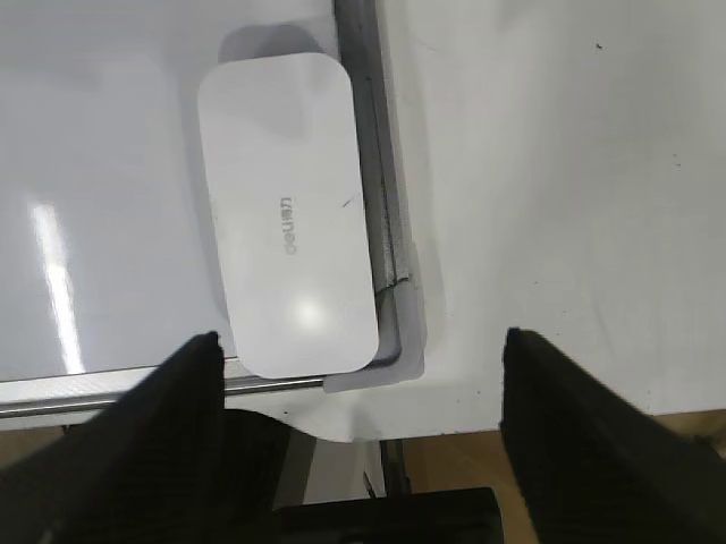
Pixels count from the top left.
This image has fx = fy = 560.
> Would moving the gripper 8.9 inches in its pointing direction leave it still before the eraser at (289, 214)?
No
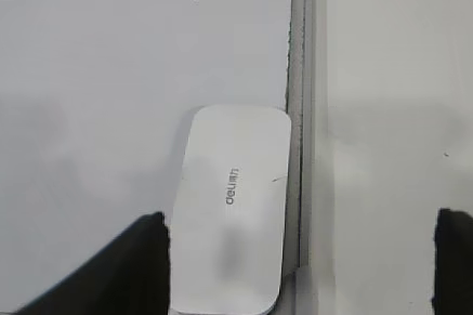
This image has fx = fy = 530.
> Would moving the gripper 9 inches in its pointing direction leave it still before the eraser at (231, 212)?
No
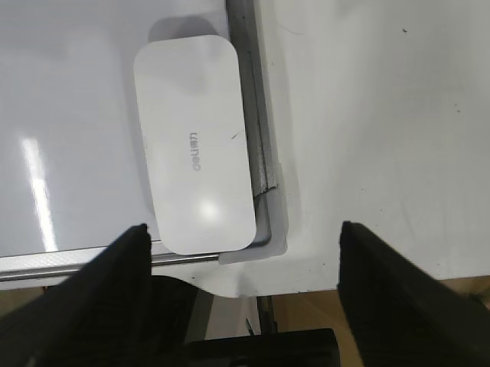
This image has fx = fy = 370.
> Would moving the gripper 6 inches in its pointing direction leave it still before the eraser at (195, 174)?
No
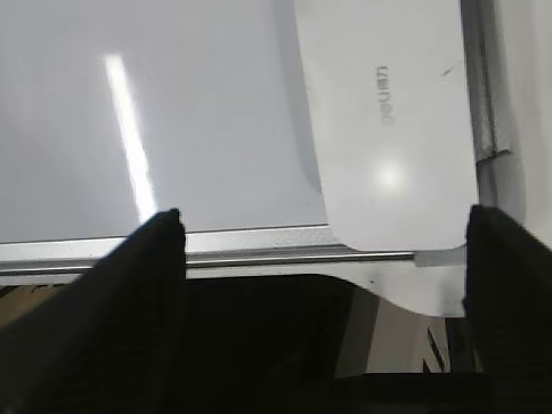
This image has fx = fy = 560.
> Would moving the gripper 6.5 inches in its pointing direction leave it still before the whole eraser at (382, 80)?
No
